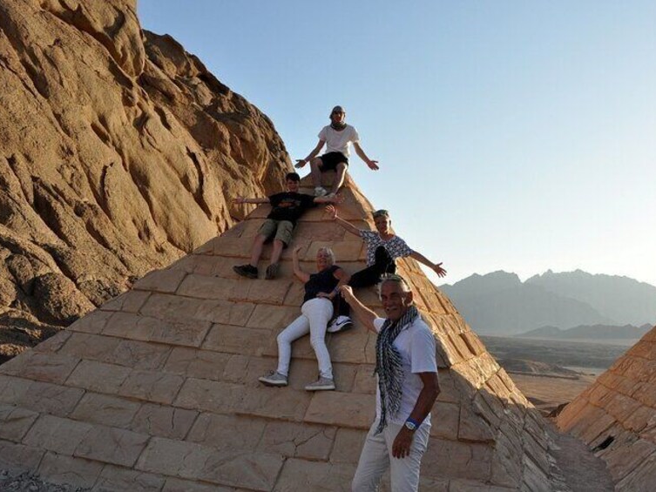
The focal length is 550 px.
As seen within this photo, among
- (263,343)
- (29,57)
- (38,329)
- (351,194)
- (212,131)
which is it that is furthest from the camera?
(212,131)

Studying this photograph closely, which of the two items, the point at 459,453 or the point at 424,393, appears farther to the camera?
the point at 459,453

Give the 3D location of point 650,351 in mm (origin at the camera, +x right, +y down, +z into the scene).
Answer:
(5771, 1887, 9800)

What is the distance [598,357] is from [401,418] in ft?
205

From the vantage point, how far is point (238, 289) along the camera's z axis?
625 cm

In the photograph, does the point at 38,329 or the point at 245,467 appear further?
the point at 38,329

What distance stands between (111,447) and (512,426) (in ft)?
13.8

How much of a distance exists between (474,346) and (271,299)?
3.20m

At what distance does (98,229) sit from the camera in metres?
13.3

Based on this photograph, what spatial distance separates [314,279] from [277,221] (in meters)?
1.33

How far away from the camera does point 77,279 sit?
11100 mm

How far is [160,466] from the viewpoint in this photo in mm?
4769

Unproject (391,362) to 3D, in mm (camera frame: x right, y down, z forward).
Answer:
(392, 720, 3393)

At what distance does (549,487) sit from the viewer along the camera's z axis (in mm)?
5240

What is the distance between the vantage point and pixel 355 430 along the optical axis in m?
4.69

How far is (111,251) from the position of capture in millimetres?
13203

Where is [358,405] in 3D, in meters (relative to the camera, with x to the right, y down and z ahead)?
(0.27, 1.40, 4.82)

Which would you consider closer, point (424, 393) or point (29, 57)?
point (424, 393)

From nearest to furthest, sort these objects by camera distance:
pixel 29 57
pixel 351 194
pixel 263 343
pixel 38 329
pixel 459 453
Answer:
pixel 459 453 → pixel 263 343 → pixel 351 194 → pixel 38 329 → pixel 29 57

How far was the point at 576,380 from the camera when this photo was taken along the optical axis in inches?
1272

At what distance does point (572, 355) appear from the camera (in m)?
58.7

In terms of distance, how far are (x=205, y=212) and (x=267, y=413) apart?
14.8m

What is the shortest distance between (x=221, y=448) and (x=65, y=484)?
1374 mm
